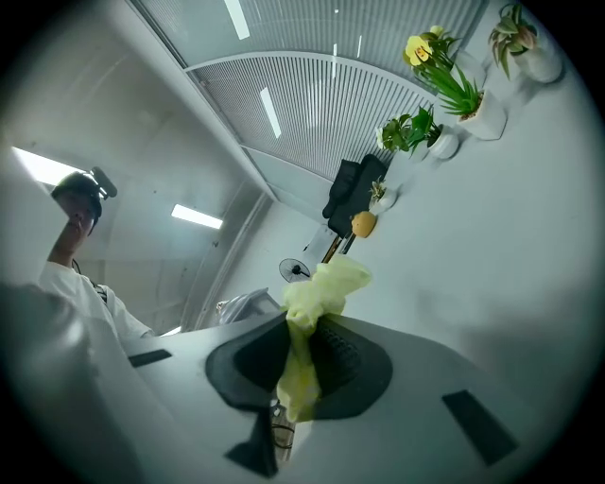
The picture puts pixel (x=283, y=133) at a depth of 3.6 ft.
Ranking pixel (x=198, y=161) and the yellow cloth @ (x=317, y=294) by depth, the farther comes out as pixel (x=198, y=161).
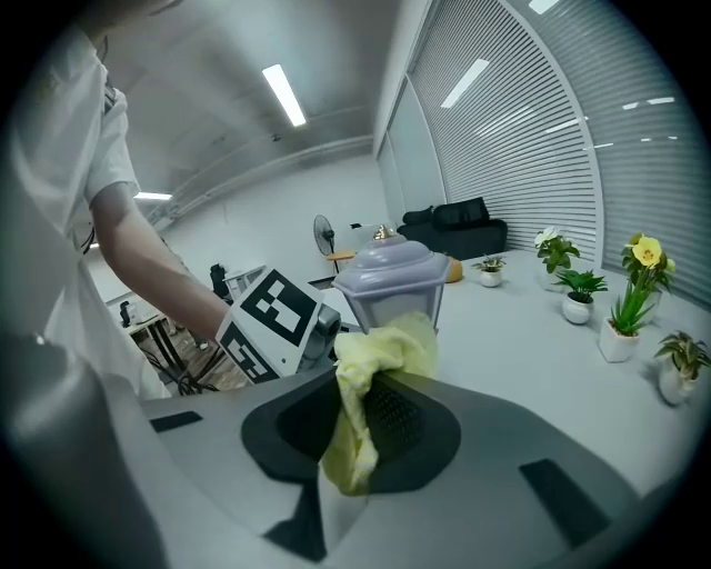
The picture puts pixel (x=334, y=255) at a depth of 6.9 ft.
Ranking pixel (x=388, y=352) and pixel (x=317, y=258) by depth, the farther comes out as pixel (x=317, y=258).
